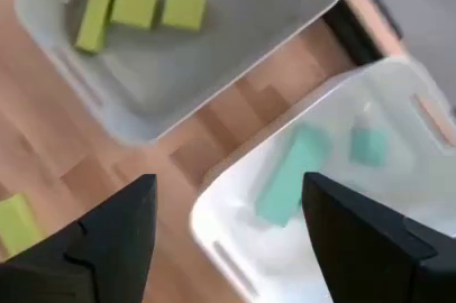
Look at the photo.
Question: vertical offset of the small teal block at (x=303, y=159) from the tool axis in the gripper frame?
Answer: You'd move 8.6 cm down.

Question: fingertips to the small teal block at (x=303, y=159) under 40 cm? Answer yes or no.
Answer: Yes.

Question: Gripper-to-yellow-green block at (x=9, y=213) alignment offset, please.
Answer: Go 18.0 cm left and 13.0 cm down.

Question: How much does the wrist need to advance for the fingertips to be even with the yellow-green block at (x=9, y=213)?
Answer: Looks like 17.7 cm.

